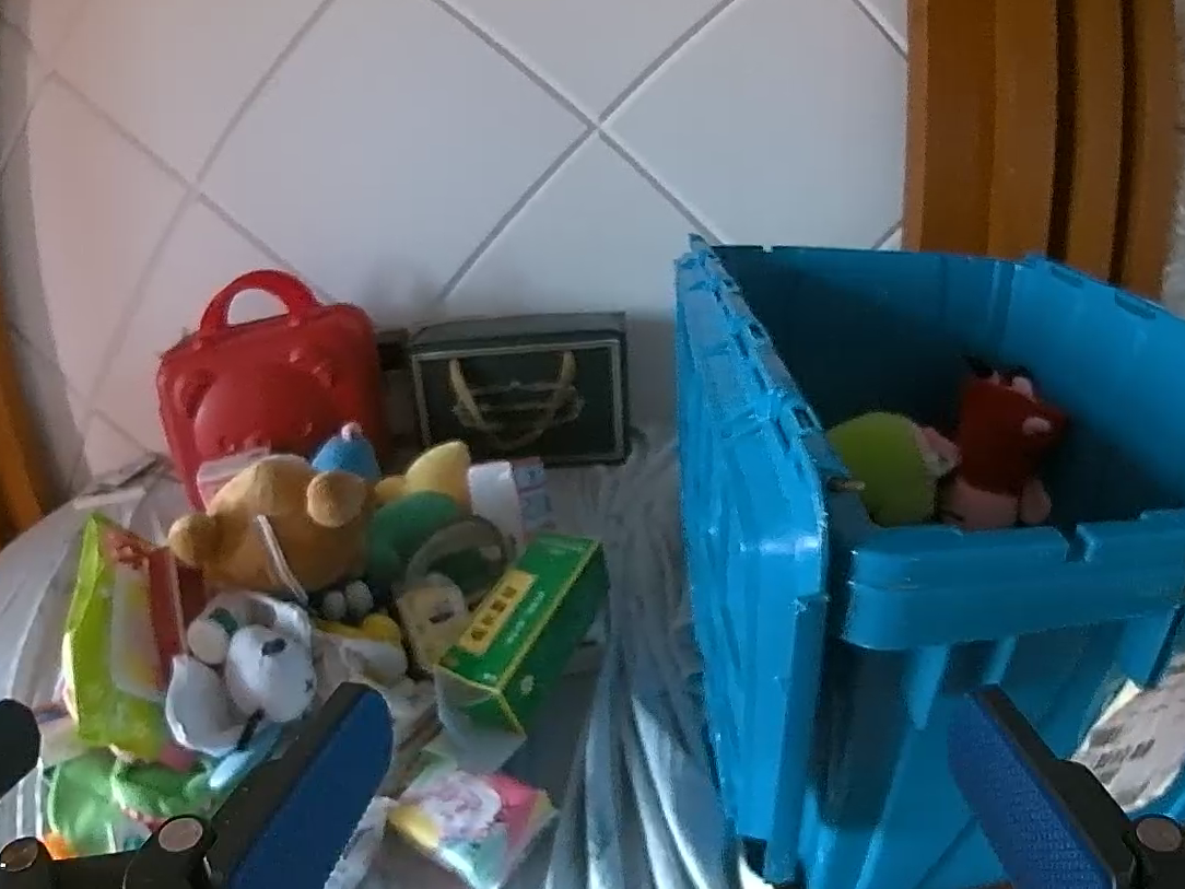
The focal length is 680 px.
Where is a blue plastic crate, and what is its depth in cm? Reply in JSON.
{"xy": [795, 329], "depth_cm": 68.1}
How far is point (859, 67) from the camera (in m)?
0.80
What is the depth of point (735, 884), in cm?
33.2
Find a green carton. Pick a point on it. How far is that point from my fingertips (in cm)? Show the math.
Where the fingertips would meet: at (677, 675), depth ≈ 12.9 cm
Green carton: at (497, 670), depth ≈ 40.1 cm
Ahead = object depth - fingertip depth = 40.1 - 12.9 = 27.2 cm
Right of the fingertips ≈ -10.9 cm
Down from the fingertips ≈ 7.6 cm
Total distance = √(ahead² + right² + down²) = √(27.2² + (-10.9)² + 7.6²) = 30.3 cm
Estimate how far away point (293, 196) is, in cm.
75.2
